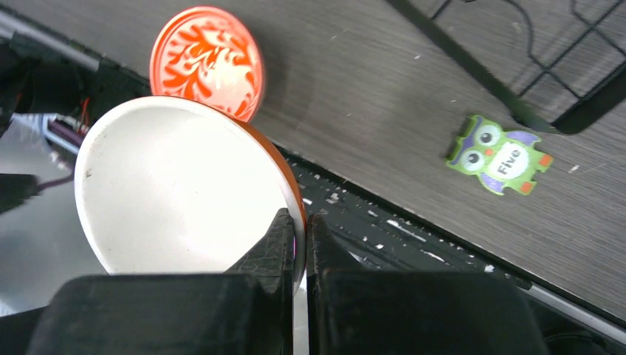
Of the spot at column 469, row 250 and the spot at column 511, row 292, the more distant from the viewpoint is the spot at column 469, row 250.
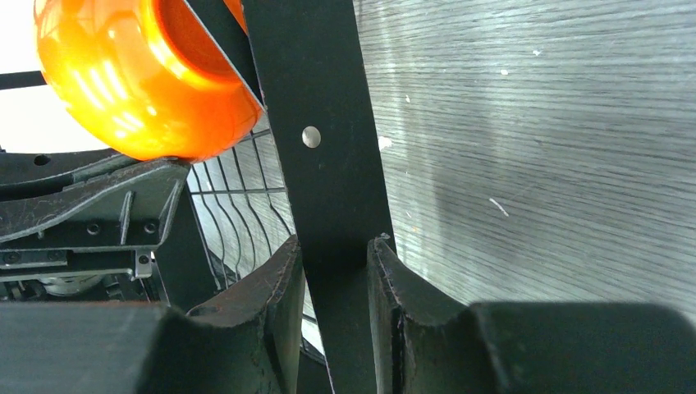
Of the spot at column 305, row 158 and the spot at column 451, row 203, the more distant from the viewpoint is the spot at column 451, row 203.
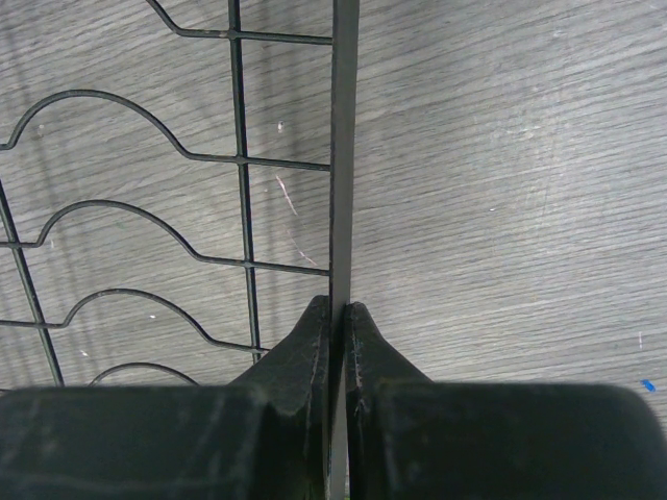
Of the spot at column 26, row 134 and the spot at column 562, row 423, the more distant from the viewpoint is the spot at column 26, row 134.
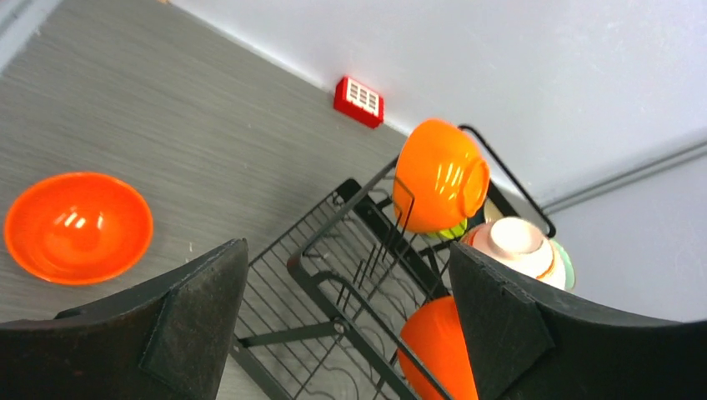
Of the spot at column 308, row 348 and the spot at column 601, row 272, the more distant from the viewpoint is the spot at column 601, row 272.
